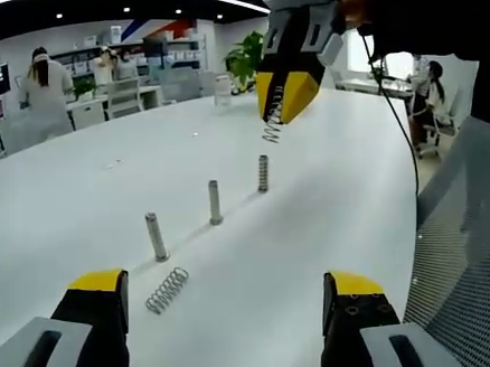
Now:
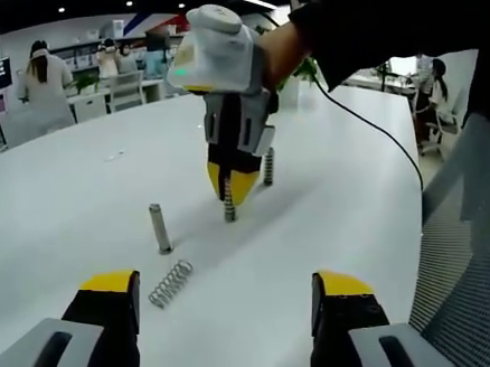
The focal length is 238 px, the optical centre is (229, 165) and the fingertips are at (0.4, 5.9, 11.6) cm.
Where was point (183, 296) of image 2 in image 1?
[179, 302]
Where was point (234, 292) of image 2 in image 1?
[229, 297]
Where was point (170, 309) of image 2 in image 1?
[167, 315]
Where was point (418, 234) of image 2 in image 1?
[414, 236]
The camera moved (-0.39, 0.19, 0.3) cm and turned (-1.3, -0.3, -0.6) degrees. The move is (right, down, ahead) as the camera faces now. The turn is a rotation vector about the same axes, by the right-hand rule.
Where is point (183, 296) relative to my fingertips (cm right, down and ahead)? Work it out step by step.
In image 1: (179, 302)
Lens distortion: too large to triangulate
Depth ≈ 18.6 cm
Right of the camera ≈ -4.1 cm
Down from the camera ≈ 11.7 cm
From the fingertips = (right, down, depth) − fingertips = (-4.1, 11.7, 18.6) − (0.4, 5.9, 11.6) = (-4.5, 5.8, 7.0) cm
Is that point where the fingertips would close? no
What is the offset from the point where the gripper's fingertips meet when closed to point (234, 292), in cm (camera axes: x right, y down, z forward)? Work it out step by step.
In image 1: (229, 297)
Lens distortion: too large to triangulate
Depth ≈ 19.0 cm
Right of the camera ≈ 0.4 cm
Down from the camera ≈ 11.3 cm
From the fingertips = (right, down, depth) − fingertips = (0.4, 11.3, 19.0) − (0.4, 5.9, 11.6) = (0.0, 5.4, 7.4) cm
Is that point where the fingertips would close? no
